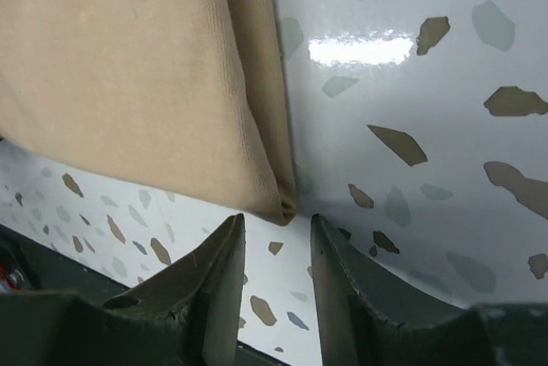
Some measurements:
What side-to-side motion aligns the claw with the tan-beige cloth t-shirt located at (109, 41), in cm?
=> left: 6.2 cm
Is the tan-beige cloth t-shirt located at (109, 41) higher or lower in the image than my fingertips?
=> higher
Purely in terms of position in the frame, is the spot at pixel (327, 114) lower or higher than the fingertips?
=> higher
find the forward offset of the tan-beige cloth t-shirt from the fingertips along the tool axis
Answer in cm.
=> around 5.4 cm
